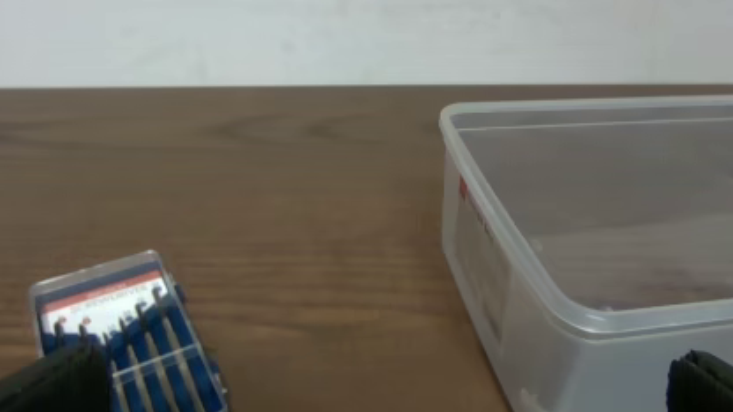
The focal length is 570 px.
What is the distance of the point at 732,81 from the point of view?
65.8cm

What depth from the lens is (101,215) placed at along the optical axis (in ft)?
1.328

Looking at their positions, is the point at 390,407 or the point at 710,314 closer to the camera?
the point at 710,314

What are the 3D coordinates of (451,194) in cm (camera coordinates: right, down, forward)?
(4.8, -0.7, 31.7)

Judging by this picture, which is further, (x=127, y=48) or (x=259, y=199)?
(x=127, y=48)

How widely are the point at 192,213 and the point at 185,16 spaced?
0.755 ft

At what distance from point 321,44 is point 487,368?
37.8cm

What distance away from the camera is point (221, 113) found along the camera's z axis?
21.25 inches

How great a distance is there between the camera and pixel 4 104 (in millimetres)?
536

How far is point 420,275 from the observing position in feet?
1.205

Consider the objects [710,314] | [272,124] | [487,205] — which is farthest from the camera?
[272,124]

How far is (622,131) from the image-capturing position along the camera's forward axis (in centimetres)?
35.9

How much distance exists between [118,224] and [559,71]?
1.552 ft

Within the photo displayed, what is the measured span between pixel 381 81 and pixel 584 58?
0.228 meters

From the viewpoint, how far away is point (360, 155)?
1.605 feet

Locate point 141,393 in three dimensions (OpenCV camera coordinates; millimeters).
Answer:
(-105, 88, 277)

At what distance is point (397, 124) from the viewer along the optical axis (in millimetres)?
540

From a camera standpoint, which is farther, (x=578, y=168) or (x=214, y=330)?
(x=578, y=168)

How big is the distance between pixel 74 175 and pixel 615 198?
1.319 feet

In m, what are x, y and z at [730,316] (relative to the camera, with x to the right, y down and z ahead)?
(0.140, 0.042, 0.215)

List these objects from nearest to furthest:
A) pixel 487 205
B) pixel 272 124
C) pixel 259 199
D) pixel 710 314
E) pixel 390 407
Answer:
pixel 710 314
pixel 487 205
pixel 390 407
pixel 259 199
pixel 272 124

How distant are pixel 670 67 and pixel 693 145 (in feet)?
0.996

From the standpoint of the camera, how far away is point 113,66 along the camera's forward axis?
1.835 ft
